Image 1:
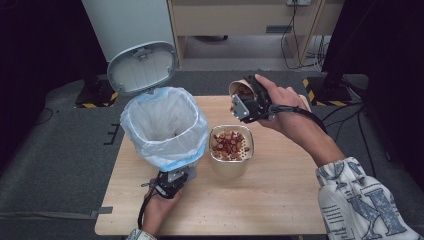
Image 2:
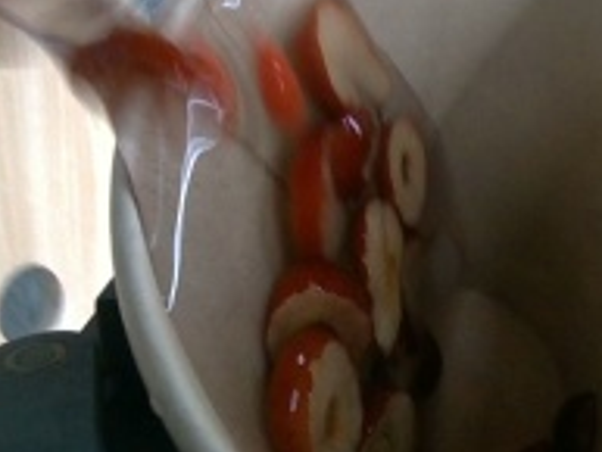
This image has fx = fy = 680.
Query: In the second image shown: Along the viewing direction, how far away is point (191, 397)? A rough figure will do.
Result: 65 mm
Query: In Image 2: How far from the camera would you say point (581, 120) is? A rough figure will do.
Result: 107 mm
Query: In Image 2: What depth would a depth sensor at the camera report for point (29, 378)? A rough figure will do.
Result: 71 mm
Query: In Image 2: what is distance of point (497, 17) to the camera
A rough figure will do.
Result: 104 mm
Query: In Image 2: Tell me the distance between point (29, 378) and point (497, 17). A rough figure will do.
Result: 83 mm
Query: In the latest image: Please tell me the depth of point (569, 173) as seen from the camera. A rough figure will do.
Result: 116 mm
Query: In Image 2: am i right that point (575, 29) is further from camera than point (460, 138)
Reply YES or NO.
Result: NO
